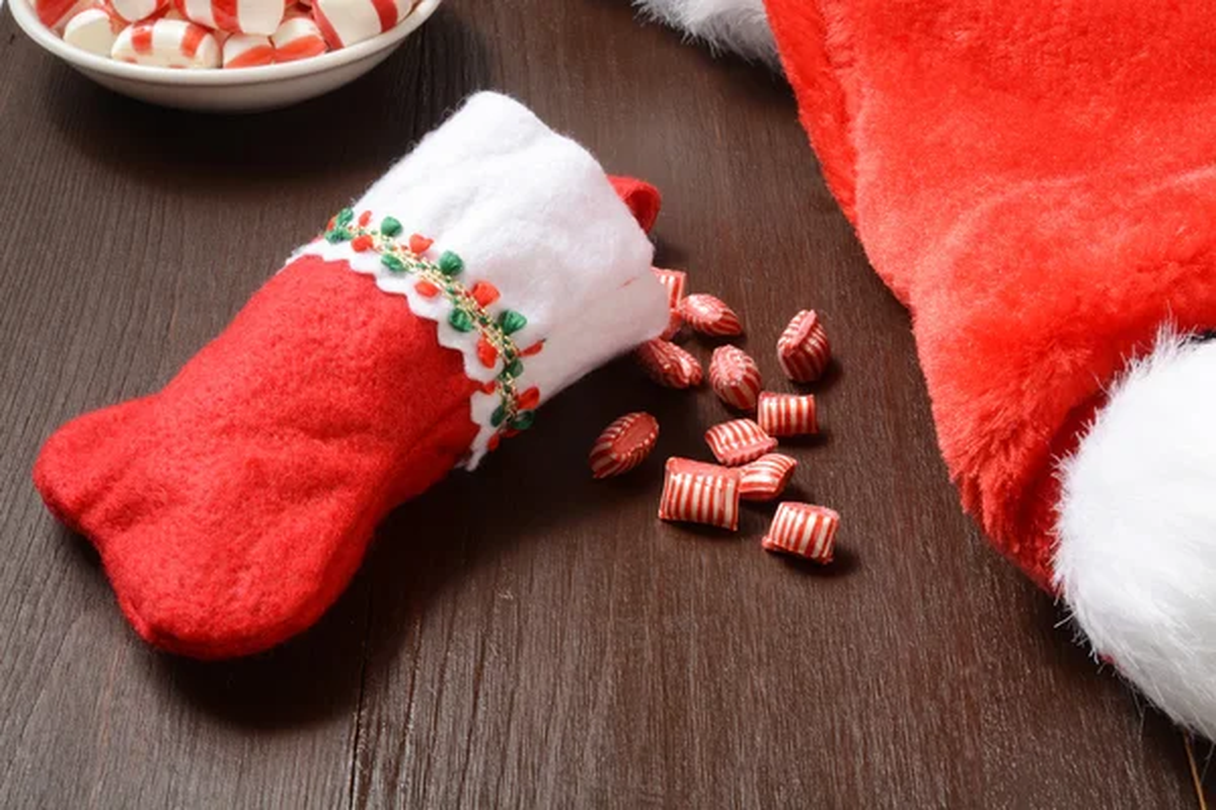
The span of the red and white striped candy at pixel <167, 45> along its longest direction is 28 mm.
The true width of the embroidered trim at pixel <461, 310> is 12 mm.
The width across the white fur trim at pixel <519, 244> works out to 69 mm.
The breadth of the pile of candy at pixel <732, 436> is about 62 mm.
